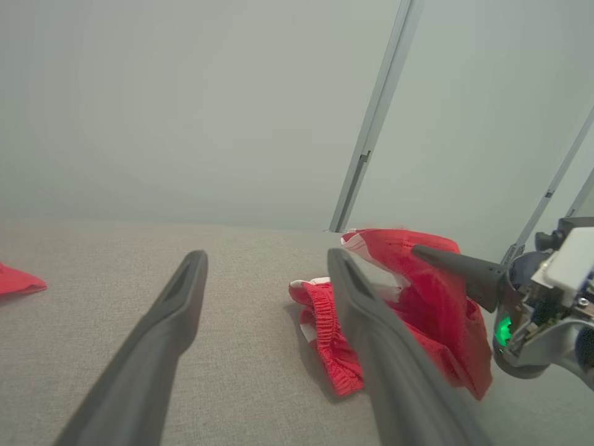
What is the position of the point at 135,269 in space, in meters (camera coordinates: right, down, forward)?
(-0.180, 0.051, 0.324)

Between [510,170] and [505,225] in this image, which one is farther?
[505,225]

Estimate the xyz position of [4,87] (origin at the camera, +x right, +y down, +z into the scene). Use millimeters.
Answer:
(-557, -261, 527)

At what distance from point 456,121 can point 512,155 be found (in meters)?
0.33

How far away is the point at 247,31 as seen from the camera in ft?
2.17

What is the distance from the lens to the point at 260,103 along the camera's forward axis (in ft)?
2.41

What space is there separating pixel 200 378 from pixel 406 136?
2.931 feet

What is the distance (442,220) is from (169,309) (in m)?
1.22

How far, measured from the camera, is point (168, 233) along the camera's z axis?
43.4cm

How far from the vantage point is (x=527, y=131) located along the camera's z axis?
1114mm

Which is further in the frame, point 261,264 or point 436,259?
point 261,264

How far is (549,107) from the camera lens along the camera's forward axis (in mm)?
1100

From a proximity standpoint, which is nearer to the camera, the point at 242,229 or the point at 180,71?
the point at 242,229

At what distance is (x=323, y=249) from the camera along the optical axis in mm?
509

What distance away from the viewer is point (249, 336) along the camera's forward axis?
0.28 meters

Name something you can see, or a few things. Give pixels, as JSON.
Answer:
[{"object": "lifted red cloth", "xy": [432, 310]}]

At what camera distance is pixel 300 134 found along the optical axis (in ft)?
2.65

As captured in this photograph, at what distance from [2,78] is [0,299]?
53.7 centimetres
